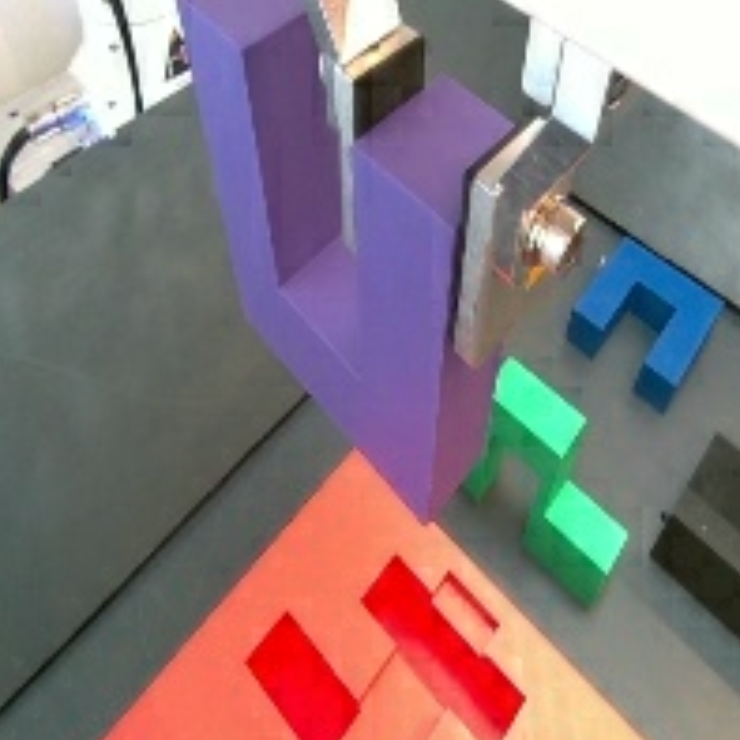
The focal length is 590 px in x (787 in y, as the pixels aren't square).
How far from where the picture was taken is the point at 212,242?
465 mm

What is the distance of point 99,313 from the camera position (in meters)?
0.420

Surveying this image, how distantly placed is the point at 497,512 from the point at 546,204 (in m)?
0.364

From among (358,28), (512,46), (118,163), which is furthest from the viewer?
(512,46)

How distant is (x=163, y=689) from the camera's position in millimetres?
344

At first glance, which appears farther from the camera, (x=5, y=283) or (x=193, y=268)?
(x=193, y=268)

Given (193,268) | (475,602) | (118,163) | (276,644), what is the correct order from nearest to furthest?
(475,602) → (276,644) → (118,163) → (193,268)

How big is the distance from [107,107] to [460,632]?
0.482 m

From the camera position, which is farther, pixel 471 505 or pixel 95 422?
pixel 471 505

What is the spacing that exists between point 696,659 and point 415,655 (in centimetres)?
19.7

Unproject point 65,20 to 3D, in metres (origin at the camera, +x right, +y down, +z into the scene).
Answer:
(-0.383, -0.330, 0.757)

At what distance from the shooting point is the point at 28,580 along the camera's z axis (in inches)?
15.59

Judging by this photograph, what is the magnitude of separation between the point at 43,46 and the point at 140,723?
675 millimetres

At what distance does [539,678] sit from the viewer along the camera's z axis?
1.117 ft

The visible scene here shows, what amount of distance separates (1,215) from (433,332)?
357mm

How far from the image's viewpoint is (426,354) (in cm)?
15.5

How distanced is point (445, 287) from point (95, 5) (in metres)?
0.524

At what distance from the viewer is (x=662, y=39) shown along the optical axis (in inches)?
2.65

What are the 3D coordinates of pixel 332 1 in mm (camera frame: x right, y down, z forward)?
(-8, -60, 129)

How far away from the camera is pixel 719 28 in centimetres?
6.3

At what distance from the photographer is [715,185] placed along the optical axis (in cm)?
54.4

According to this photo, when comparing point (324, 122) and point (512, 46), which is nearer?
point (324, 122)

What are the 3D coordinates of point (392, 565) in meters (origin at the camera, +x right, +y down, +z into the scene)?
(0.015, 0.097, 0.388)
